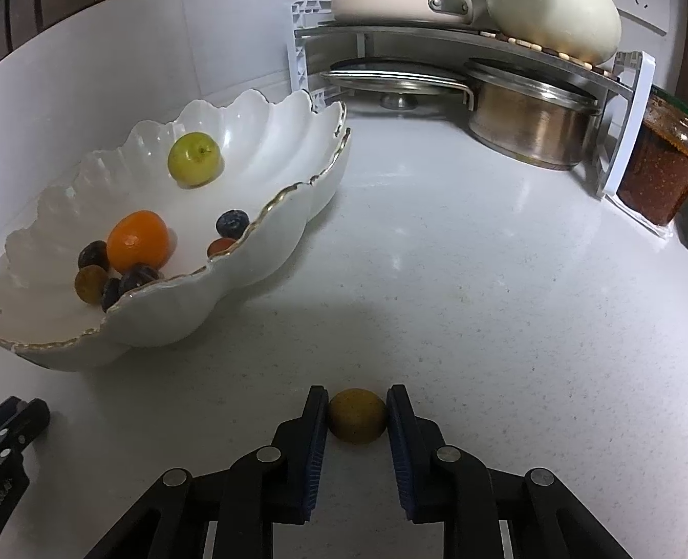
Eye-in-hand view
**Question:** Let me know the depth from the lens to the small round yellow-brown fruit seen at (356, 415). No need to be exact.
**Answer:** Relative to the camera, the small round yellow-brown fruit seen at (356, 415) sits at a depth of 4 inches.

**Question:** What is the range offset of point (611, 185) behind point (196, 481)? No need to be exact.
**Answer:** The difference in camera distance, point (611, 185) minus point (196, 481), is 6 inches.

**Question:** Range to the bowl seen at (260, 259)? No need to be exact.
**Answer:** In this image, the depth of the bowl seen at (260, 259) is roughly 5 inches.

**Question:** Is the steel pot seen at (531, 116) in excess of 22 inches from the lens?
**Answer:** No.

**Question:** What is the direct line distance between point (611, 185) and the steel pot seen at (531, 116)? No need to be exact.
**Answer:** Taking depth into account, point (611, 185) and the steel pot seen at (531, 116) are 4 inches apart.

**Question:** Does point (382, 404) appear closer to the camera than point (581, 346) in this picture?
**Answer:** Yes.

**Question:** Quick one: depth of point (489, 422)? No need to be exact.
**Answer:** Along the camera's viewing axis, point (489, 422) is 5 inches out.

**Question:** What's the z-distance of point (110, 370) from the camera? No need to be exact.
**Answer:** The range from the camera to point (110, 370) is 6 inches.

